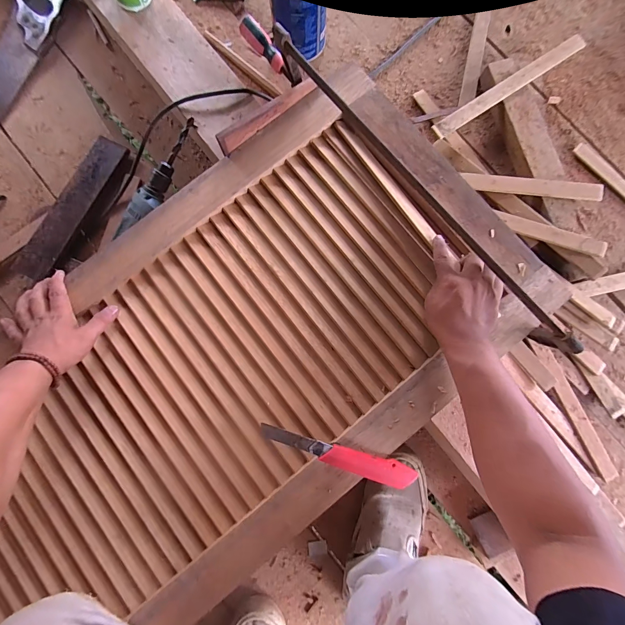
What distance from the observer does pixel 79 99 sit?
0.60 meters

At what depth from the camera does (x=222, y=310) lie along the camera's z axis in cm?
44.5

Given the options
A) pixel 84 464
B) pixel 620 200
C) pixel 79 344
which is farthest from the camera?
pixel 620 200

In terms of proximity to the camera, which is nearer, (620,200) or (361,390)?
(361,390)

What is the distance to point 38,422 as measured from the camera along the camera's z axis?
423mm

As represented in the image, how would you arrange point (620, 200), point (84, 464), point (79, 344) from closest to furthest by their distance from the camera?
point (79, 344) < point (84, 464) < point (620, 200)

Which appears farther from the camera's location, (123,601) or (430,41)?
(430,41)

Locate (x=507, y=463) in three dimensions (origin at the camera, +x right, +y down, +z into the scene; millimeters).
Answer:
(214, 165, 321)

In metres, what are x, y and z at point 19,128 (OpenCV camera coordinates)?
(-0.595, -0.374, 0.596)

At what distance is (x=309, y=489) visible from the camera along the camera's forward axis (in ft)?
1.32

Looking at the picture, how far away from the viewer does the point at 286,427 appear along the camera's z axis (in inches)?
16.65

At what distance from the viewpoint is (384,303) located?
444mm

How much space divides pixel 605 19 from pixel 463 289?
812mm

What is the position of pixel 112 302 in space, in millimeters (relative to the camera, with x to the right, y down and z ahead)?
(-306, -15, 448)

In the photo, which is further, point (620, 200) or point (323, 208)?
point (620, 200)

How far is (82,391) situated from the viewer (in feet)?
1.42

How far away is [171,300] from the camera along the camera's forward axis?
44.9 centimetres

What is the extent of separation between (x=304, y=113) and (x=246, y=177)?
13.9 cm

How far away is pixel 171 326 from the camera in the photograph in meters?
0.45

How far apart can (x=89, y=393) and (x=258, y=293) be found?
28.9 centimetres

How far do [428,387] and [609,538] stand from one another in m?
0.21

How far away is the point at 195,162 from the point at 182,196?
186mm

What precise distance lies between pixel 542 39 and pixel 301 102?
597mm
